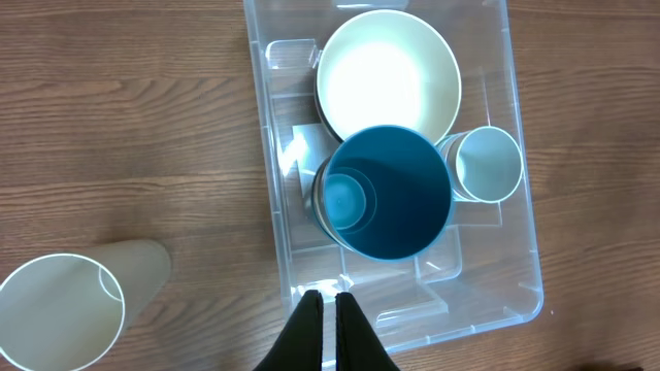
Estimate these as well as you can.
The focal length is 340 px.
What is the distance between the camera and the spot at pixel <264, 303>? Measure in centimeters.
Around 43.8 centimeters
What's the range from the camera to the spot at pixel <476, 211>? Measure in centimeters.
Around 44.0 centimeters
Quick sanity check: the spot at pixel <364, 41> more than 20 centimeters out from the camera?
Yes
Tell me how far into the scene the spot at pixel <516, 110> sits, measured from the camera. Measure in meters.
Around 0.359 meters
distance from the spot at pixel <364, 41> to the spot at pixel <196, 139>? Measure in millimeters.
Around 245 millimeters
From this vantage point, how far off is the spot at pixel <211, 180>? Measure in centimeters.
Around 43.1 centimeters
